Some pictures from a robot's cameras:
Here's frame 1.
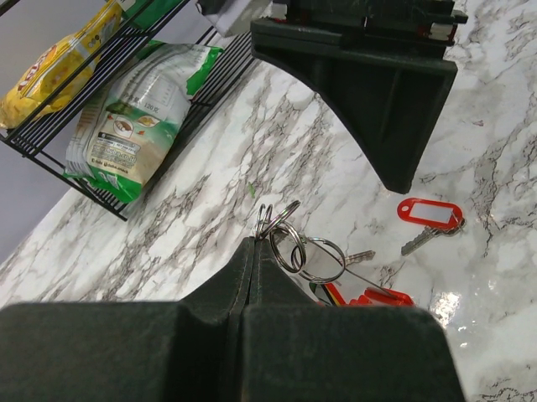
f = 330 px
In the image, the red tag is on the right.
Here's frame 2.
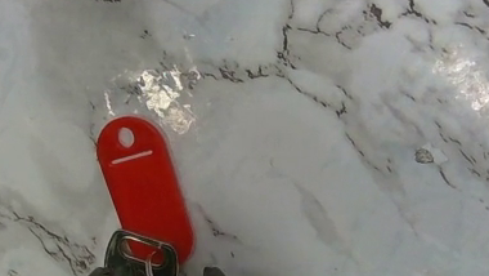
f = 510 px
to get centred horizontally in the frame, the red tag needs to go right.
